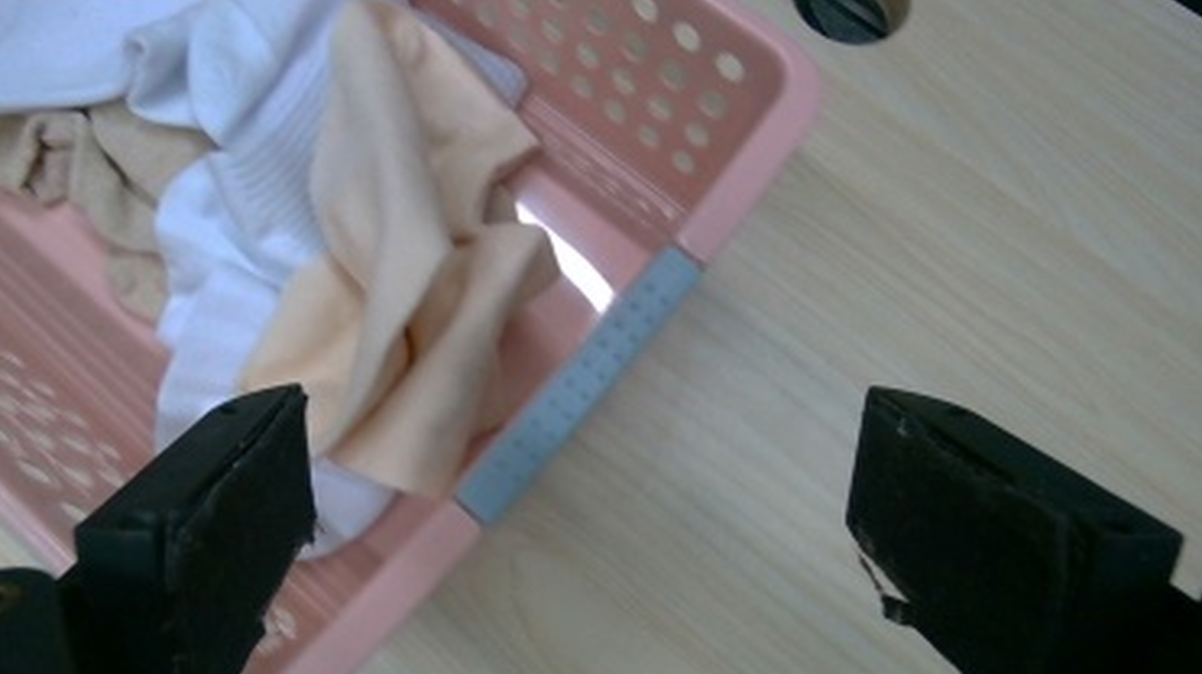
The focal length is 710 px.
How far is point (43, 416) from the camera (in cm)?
19.8
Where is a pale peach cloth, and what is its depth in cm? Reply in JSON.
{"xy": [400, 306], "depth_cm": 18.2}
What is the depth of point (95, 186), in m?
0.234
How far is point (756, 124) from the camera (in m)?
0.178
